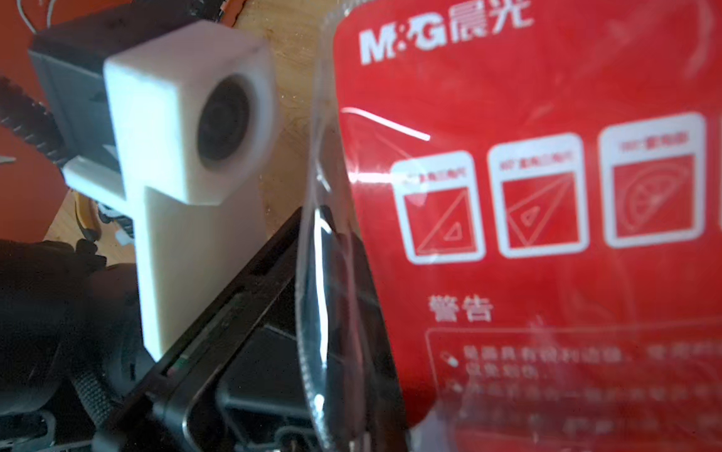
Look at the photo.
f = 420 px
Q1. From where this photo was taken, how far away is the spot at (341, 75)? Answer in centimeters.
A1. That's 7.1 centimeters.

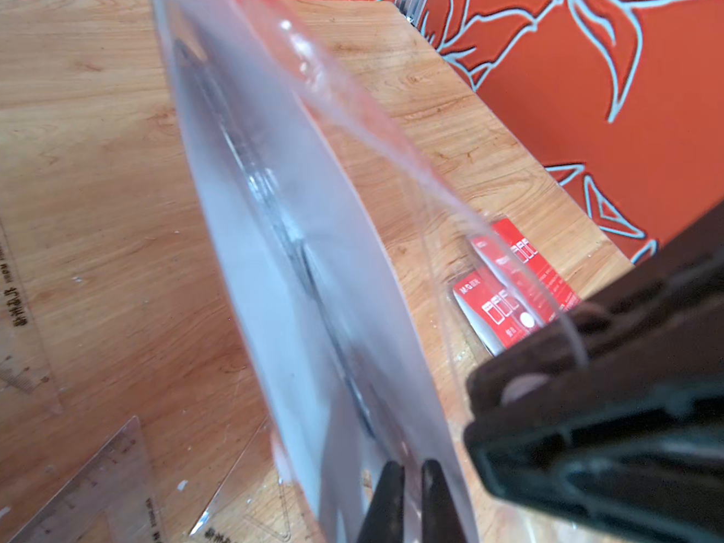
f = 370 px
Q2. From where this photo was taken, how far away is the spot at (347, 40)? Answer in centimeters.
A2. That's 45.5 centimeters.

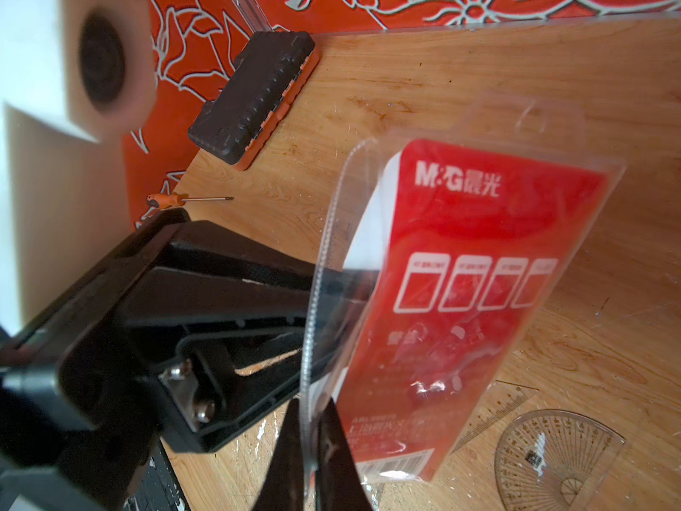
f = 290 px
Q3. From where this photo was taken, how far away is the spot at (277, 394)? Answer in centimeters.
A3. That's 10.5 centimeters.

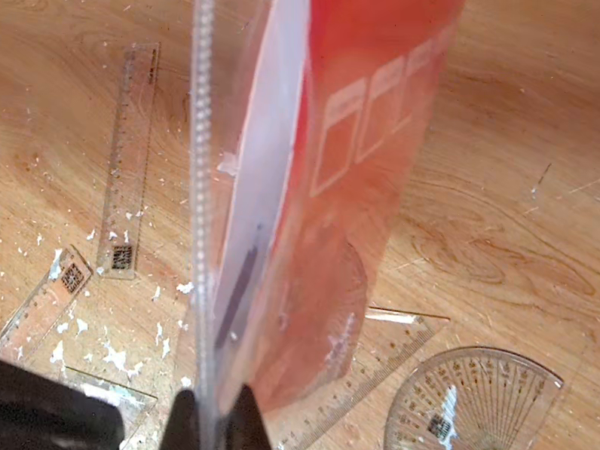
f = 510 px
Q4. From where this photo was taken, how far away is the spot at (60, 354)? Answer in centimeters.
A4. That's 33.8 centimeters.

